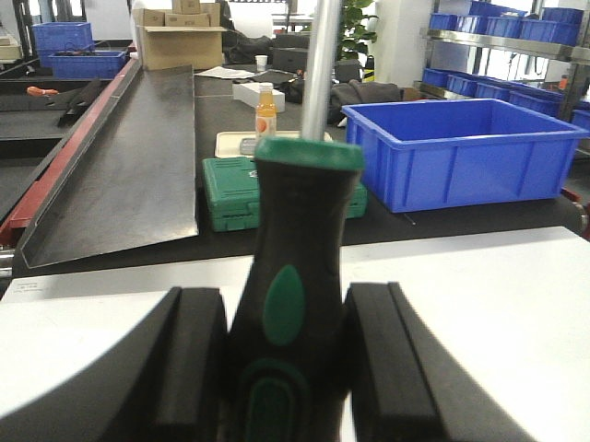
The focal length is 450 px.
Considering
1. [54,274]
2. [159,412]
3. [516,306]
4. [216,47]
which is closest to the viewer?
[159,412]

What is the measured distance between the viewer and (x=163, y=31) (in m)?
2.519

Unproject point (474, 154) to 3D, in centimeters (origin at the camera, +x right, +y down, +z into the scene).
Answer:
(40.3, -10.3, 98.3)

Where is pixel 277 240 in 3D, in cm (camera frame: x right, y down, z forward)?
(-0.2, 0.8, 9.9)

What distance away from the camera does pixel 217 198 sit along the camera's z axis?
2.981ft

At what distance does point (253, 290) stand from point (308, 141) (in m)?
0.035

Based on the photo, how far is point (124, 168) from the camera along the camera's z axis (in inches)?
46.44

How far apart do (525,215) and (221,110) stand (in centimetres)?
118.8

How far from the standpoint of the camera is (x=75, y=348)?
685mm

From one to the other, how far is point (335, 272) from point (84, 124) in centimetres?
169.8

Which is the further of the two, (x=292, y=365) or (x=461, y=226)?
(x=461, y=226)

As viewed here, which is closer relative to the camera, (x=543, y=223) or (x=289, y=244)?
(x=289, y=244)

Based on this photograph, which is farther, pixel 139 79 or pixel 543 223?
pixel 139 79

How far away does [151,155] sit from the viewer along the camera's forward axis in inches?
49.88

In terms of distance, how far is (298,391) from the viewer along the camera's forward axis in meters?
0.097

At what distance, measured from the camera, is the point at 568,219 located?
106.1cm

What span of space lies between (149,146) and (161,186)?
0.319 metres

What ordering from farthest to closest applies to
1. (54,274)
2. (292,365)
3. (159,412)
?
(54,274), (292,365), (159,412)

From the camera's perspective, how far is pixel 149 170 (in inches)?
45.37

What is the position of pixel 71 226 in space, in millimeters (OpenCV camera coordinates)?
(-425, 50, 907)

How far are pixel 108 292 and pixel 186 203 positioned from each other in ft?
0.766

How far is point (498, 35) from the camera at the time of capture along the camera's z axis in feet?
11.763

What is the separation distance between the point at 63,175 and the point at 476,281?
0.945m
